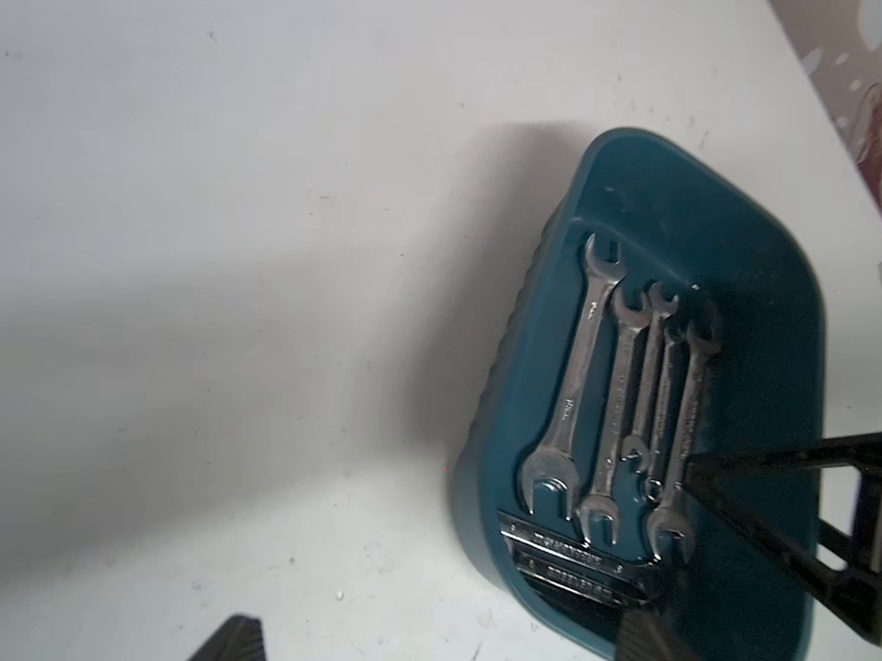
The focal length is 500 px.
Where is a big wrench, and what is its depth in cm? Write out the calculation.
Location: (666, 520)
Edges: (668, 534), (695, 331)
Size in the image = sqrt((695 - 668)^2 + (534 - 331)^2) = 205 px
Actual size: about 12.2 cm
Depth = focal length * actual size / size in the image = 500 * 12.2 / 205 = 29.8 cm
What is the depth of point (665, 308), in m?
0.318
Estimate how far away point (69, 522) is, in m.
0.187
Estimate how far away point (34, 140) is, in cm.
22.5
